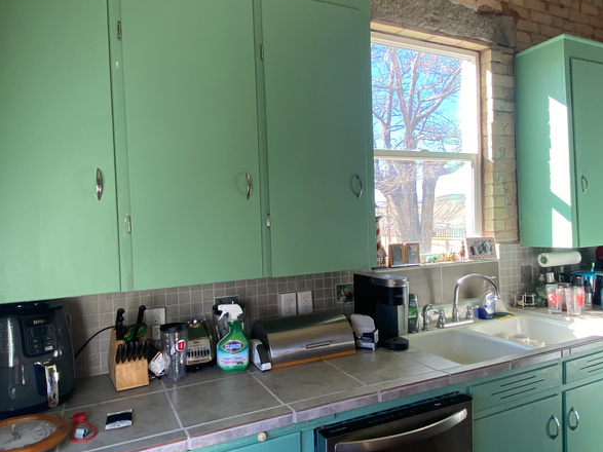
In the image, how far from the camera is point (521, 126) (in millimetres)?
2893

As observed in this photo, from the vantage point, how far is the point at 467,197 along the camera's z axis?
2853 millimetres

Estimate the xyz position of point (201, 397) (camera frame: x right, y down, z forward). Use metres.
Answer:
(-0.35, 0.60, 1.53)

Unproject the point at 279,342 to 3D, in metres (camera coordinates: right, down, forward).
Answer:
(-0.09, 0.48, 1.83)

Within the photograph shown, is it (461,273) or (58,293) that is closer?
(58,293)

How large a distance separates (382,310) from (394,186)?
791mm

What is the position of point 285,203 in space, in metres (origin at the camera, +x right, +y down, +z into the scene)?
(-0.07, -0.09, 1.79)

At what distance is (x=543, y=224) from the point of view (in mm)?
2770

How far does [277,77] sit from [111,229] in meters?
0.87

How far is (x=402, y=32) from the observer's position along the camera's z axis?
2579 millimetres

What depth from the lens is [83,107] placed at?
56.7 inches

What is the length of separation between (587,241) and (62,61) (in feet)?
9.33

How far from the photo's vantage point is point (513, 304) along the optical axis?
2.84 metres

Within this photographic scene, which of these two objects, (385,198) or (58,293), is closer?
(58,293)

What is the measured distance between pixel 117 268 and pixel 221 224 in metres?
0.39

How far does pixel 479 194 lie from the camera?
2882 millimetres

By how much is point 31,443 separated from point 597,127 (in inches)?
126

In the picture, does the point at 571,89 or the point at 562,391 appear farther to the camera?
the point at 571,89

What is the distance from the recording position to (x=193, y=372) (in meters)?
1.79

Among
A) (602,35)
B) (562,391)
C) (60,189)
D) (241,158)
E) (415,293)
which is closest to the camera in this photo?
(60,189)

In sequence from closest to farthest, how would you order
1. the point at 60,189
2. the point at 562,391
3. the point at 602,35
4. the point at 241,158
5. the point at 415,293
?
the point at 60,189 < the point at 241,158 < the point at 562,391 < the point at 415,293 < the point at 602,35

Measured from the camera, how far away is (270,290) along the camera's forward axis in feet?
6.96

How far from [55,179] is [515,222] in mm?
2658
